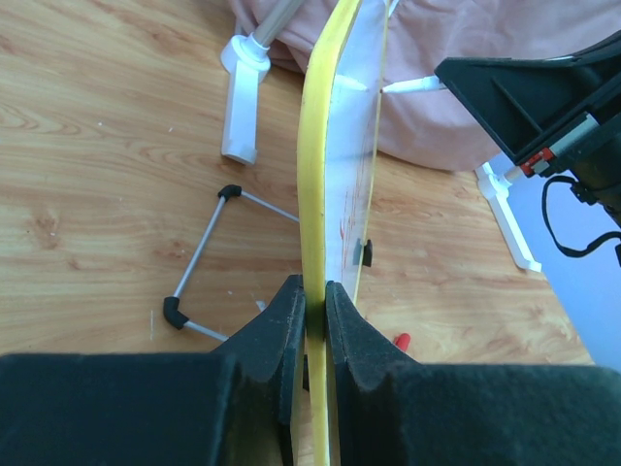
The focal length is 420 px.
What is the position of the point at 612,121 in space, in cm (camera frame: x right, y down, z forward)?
(17.6, -6.5, 23.9)

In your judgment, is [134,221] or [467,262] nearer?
[134,221]

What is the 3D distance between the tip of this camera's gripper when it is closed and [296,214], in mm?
301

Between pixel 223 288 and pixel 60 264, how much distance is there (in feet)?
0.387

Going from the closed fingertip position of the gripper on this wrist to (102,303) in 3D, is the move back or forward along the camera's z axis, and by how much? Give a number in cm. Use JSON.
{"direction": "forward", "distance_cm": 13.3}

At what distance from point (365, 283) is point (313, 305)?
0.335m

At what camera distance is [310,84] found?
3.70 inches

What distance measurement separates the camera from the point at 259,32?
0.494 m

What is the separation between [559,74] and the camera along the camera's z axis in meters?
0.252

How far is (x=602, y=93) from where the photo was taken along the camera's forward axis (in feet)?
0.792

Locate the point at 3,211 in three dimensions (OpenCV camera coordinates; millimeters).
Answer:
(-202, -14, 276)

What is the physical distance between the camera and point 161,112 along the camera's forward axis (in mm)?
410

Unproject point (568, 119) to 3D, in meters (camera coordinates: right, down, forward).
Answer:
(0.158, -0.069, 0.252)

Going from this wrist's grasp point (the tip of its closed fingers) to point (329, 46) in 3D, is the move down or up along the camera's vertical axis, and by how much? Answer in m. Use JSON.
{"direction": "up", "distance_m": 0.063}

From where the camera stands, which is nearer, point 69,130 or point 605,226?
point 69,130

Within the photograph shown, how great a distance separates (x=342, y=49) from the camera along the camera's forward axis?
100 mm

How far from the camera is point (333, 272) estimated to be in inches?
5.77

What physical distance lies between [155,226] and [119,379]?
1.058 ft

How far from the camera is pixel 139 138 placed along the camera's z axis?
1.233 ft

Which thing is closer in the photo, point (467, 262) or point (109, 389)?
point (109, 389)

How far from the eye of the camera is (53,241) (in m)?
0.285

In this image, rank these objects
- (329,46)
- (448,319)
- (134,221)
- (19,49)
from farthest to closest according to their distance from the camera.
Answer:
1. (448,319)
2. (19,49)
3. (134,221)
4. (329,46)

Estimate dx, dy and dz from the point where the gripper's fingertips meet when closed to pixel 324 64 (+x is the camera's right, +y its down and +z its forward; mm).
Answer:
(2, -58, -54)

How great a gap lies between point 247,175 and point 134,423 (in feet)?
1.353

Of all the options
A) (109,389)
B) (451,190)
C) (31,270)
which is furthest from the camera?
(451,190)

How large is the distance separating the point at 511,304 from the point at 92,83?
0.608 metres

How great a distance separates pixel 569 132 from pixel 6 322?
13.98 inches
